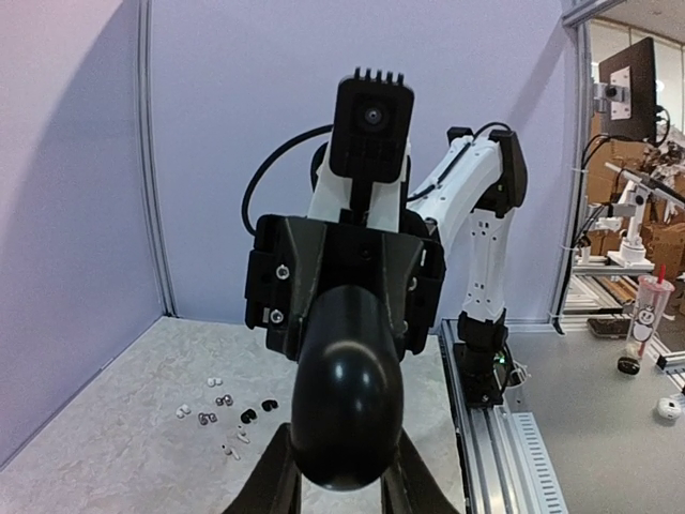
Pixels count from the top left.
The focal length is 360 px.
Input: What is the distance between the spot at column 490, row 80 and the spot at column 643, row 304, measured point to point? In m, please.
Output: 0.578 meters.
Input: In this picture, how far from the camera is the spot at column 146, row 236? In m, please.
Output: 0.853 meters.
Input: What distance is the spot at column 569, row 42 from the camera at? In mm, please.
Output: 602 millimeters.
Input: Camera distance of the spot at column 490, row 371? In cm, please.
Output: 60.9 centimeters.
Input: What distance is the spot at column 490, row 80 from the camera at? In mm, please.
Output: 665 millimeters.
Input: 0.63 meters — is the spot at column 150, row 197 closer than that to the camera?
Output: Nope.
